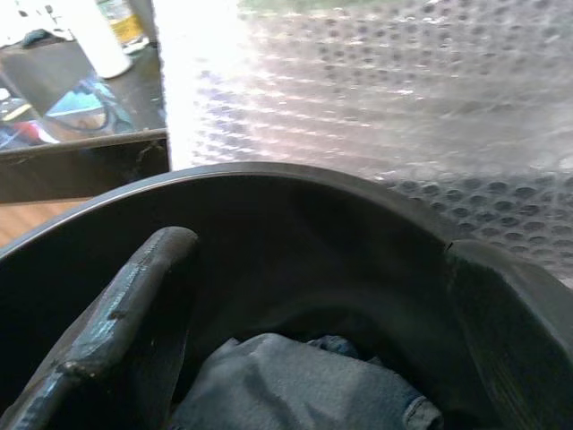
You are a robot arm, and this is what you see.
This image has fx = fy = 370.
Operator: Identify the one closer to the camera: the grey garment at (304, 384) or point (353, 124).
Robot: point (353, 124)
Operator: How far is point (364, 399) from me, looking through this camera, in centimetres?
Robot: approximately 24.7 cm
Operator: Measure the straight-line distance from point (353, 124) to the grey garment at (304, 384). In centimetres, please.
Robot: approximately 19.5 cm
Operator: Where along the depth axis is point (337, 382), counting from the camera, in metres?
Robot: approximately 0.257 m
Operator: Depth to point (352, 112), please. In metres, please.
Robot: approximately 0.169 m
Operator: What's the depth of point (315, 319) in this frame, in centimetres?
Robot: approximately 27.7 cm
